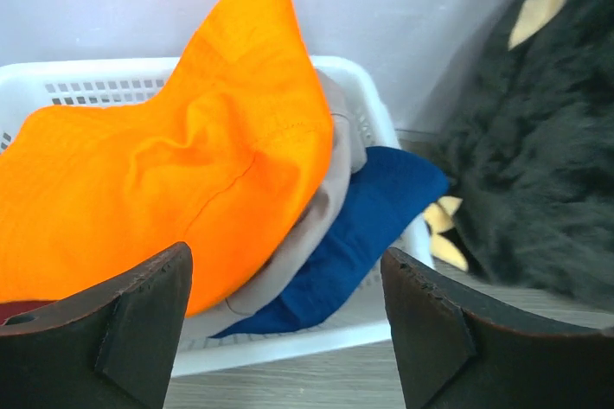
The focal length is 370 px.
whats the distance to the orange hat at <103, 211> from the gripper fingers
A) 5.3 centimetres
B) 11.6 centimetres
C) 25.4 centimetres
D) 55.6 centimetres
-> B
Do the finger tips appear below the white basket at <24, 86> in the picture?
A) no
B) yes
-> B
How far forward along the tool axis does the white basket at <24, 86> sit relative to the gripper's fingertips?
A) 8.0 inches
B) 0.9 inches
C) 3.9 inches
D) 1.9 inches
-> A
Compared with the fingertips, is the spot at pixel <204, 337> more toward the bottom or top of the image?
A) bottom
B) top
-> A
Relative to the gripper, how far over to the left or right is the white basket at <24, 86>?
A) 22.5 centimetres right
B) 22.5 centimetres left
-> B
